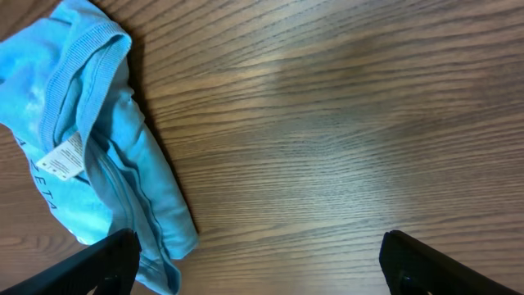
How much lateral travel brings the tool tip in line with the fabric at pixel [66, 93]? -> 14.6 centimeters to the left
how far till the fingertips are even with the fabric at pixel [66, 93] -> 12.3 centimeters
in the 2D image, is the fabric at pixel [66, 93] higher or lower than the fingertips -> higher
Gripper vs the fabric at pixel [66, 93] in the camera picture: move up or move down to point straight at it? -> up
